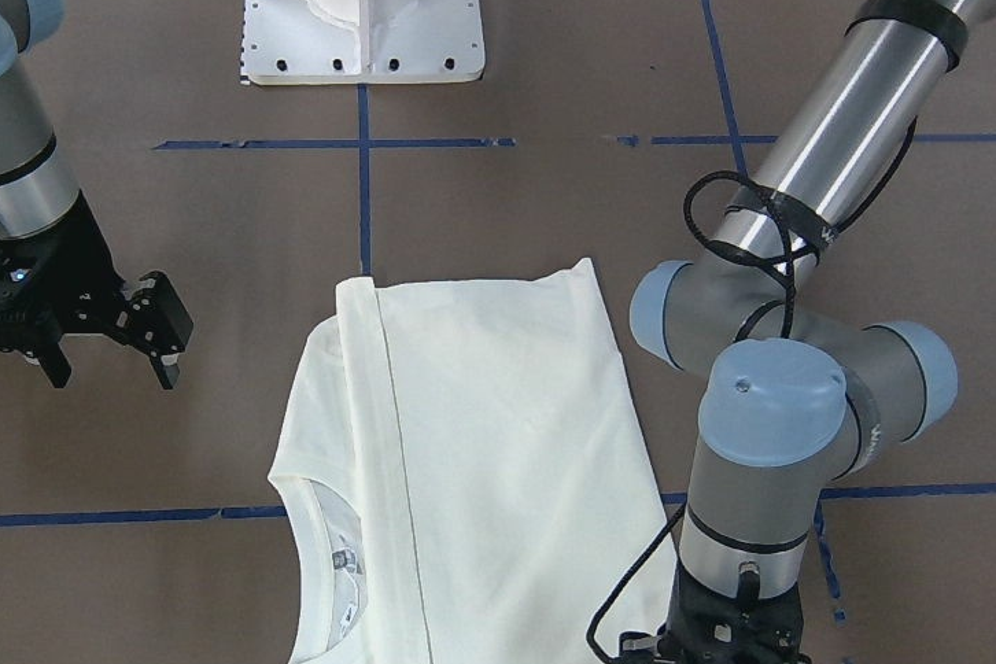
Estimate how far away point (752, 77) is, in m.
1.065
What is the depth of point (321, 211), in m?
0.963
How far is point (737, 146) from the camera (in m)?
1.018
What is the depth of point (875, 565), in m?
0.837
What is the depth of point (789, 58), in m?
1.076
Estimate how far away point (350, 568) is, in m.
0.807
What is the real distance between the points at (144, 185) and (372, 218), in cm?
23.5
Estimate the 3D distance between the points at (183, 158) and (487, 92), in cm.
33.1
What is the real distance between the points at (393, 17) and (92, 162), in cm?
35.7
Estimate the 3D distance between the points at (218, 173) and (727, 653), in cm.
68.4
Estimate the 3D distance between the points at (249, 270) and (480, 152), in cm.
27.8
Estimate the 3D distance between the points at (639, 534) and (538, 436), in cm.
12.3
